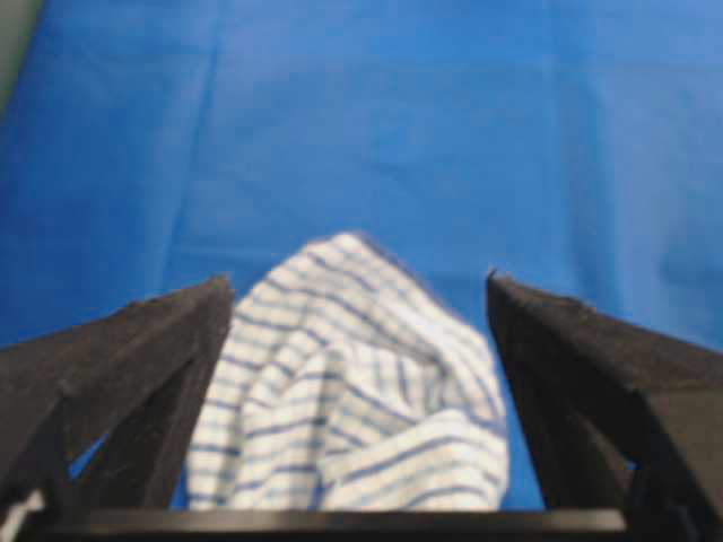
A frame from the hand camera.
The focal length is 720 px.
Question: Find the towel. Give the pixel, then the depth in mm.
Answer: <350, 395>, 442 millimetres

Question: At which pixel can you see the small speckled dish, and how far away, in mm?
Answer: Small speckled dish not found

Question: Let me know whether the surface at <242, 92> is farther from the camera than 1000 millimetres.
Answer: No

